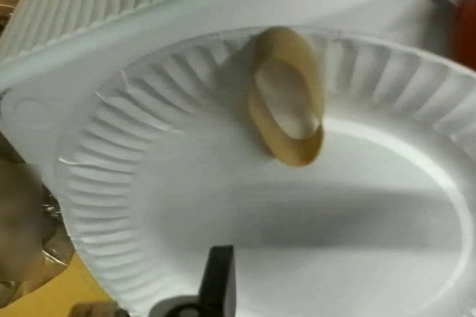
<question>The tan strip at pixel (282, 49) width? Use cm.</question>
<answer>2.7 cm.</answer>
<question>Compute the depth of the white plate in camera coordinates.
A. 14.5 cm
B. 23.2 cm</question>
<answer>B.</answer>
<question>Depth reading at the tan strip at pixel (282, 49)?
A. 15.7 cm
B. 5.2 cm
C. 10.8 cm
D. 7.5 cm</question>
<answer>A.</answer>
